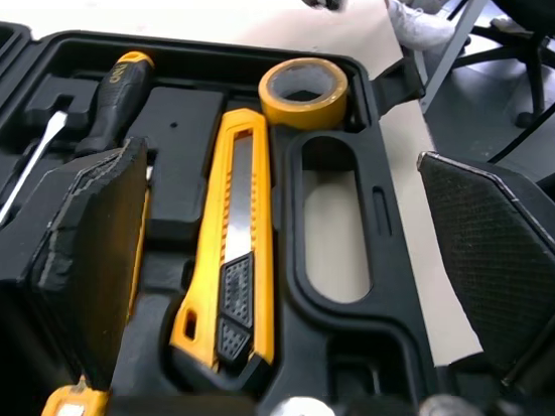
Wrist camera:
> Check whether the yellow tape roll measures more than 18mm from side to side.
Yes
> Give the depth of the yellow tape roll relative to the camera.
I'd estimate 208mm.
